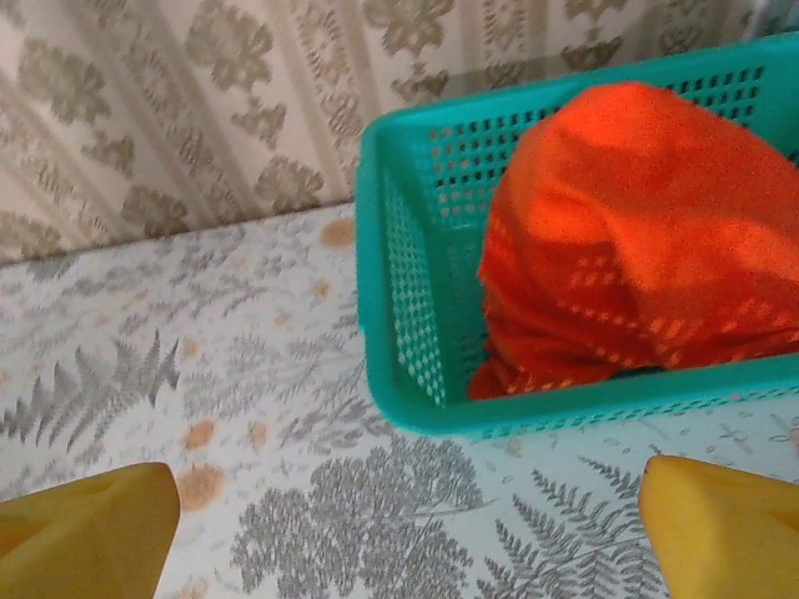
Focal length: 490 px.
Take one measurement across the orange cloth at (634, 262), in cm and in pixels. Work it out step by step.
Physical size ≈ 16.3 cm
Endpoints: (634, 84), (634, 367)
Apparent size = 367 - 84 = 283 px
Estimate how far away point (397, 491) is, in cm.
30.1
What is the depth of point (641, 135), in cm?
27.2
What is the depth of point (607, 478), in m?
0.28
